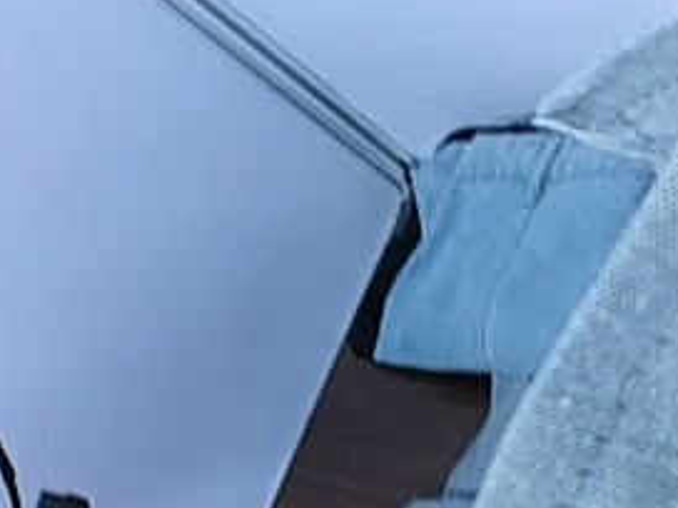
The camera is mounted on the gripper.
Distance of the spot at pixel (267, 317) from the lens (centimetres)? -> The camera is 81.4 cm from the spot at pixel (267, 317).
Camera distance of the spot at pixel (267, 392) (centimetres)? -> 80.8 cm from the camera.
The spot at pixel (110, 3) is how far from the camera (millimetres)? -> Its depth is about 719 mm.
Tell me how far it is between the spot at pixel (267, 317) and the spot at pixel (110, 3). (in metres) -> They're about 0.328 m apart.
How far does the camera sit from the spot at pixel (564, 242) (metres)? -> Looks like 0.546 m.
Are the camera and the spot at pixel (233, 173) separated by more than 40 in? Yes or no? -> no
